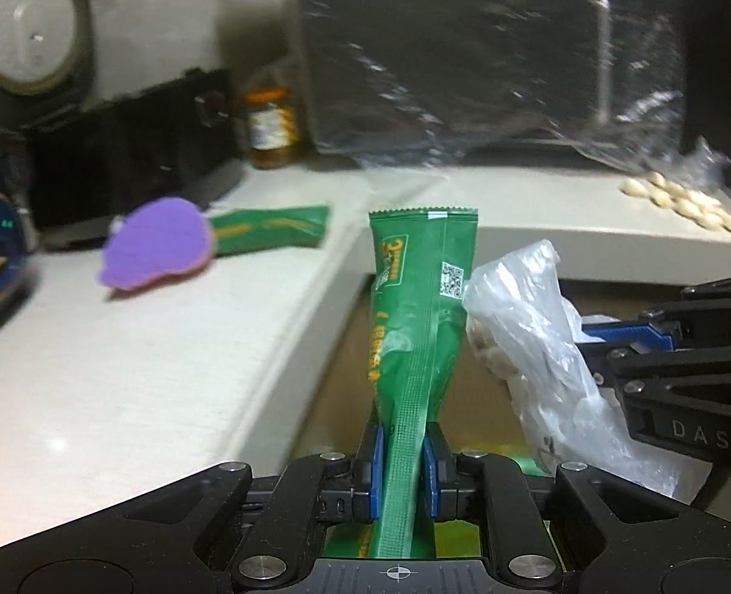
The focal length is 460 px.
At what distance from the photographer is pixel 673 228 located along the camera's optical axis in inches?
13.39

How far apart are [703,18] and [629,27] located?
0.119m

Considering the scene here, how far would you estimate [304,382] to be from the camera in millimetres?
292

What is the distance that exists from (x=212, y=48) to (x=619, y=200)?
64.6cm

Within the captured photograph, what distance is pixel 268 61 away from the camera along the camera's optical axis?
66.4cm

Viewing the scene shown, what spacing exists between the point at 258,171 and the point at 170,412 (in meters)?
0.469

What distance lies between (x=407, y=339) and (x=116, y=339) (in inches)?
10.42

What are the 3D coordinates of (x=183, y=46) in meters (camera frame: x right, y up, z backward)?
(-0.312, 0.425, -0.660)

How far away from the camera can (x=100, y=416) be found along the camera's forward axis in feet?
0.831

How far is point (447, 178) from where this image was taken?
47.8cm

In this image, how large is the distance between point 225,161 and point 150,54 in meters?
0.362

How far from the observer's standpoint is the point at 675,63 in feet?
1.219

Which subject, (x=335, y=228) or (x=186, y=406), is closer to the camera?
(x=186, y=406)

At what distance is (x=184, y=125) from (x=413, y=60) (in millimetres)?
263

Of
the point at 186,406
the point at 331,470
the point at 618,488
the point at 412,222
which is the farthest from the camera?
the point at 186,406

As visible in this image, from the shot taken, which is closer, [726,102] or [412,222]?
[412,222]

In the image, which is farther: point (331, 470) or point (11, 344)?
point (11, 344)

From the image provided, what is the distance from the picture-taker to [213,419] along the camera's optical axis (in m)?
0.236

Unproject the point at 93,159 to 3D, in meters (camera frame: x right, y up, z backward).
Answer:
(-0.304, 0.156, -0.438)

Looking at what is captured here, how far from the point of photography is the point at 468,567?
5.9 centimetres

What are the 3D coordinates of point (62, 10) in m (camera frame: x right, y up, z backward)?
(-0.490, 0.466, -0.515)

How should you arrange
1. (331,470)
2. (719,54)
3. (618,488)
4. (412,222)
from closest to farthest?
1. (618,488)
2. (331,470)
3. (412,222)
4. (719,54)

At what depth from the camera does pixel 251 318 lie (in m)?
0.314
